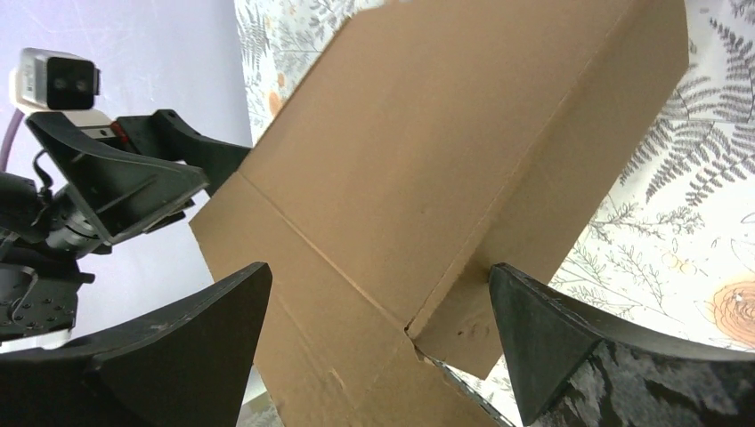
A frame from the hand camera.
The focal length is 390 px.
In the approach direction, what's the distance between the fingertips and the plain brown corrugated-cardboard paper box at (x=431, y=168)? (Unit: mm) 46 millimeters ahead.
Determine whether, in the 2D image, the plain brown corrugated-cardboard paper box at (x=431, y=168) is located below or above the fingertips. In the 2D image, the plain brown corrugated-cardboard paper box at (x=431, y=168) is above the fingertips.
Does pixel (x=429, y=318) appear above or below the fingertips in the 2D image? Pixel (x=429, y=318) appears below the fingertips in the 2D image.
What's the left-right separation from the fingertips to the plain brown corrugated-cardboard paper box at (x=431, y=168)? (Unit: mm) My estimate is 23 millimeters to the right.
